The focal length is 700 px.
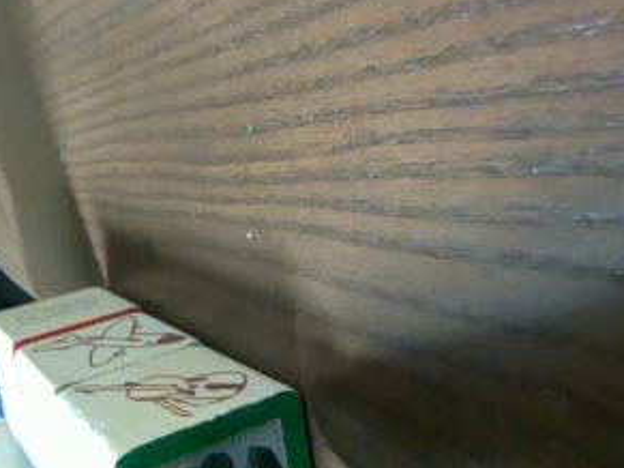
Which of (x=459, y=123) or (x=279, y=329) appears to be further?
(x=279, y=329)

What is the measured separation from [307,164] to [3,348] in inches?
3.83

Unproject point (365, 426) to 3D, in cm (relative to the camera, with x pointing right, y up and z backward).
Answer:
(0.7, -2.4, -9.0)

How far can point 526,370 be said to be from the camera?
2.59 inches

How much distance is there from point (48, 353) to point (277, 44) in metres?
0.078

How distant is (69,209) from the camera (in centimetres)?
18.8

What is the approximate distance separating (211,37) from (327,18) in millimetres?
28

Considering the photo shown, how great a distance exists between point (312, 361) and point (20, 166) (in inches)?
6.82

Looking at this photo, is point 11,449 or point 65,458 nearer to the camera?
point 65,458

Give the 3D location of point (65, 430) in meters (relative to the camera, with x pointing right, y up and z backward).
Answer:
(-0.041, -0.033, -0.110)

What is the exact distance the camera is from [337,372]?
0.304ft

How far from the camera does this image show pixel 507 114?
0.202 ft

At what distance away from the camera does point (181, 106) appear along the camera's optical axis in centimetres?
11.4

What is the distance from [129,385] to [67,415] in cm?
1.1

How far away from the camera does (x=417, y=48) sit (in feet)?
0.224

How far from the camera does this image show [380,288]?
0.266 ft

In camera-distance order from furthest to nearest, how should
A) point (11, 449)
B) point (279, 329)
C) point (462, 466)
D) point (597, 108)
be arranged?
point (11, 449) → point (279, 329) → point (462, 466) → point (597, 108)

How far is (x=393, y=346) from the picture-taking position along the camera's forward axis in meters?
0.081

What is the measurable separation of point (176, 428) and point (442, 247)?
47mm

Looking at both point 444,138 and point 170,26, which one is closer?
point 444,138

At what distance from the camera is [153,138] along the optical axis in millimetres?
127

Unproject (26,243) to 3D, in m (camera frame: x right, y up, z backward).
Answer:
(-0.107, -0.004, -0.251)

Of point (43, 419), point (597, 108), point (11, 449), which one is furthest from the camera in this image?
point (11, 449)
